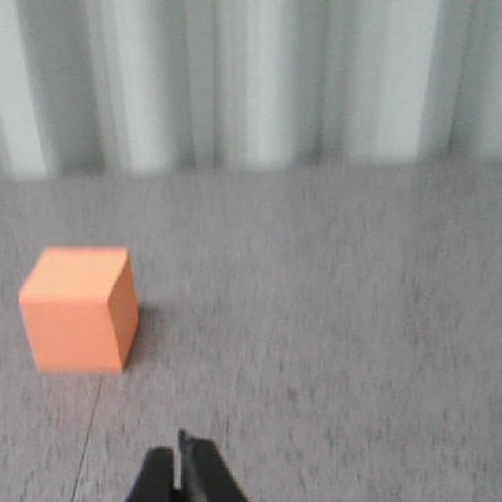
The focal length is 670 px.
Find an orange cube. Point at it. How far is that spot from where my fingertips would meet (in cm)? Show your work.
Where the fingertips would meet: at (186, 494), depth: about 11.7 cm
Orange cube: at (79, 302), depth: about 42.1 cm
Ahead = object depth - fingertip depth = 42.1 - 11.7 = 30.4 cm
Right of the fingertips: about -6.0 cm
Down from the fingertips: about -3.7 cm
Total distance = sqrt(ahead^2 + right^2 + down^2) = sqrt(30.4^2 + (-6.0)^2 + (-3.7)^2) = 31.2 cm
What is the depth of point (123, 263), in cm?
45.2
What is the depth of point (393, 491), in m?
0.36
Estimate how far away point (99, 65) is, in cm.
68.9
